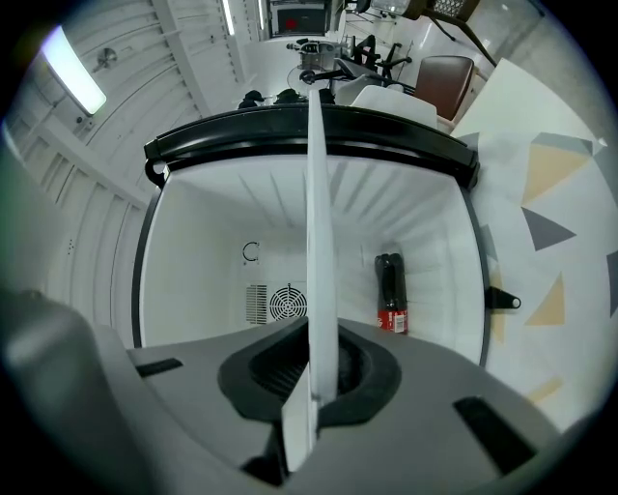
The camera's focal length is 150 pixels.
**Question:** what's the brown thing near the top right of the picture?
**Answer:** it's a brown chair.

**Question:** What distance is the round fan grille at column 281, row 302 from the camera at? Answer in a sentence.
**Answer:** Its depth is about 29.3 cm.

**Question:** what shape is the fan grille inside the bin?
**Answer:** the fan grille is round.

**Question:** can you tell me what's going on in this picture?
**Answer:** a gripper is held over an open white bin with a dark, red-labelled item and a vent inside, in a room with white walls and some furniture.

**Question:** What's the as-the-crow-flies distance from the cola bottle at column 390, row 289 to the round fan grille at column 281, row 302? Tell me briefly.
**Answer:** 22.5 cm or so.

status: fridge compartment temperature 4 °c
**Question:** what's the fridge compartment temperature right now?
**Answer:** 4 °c

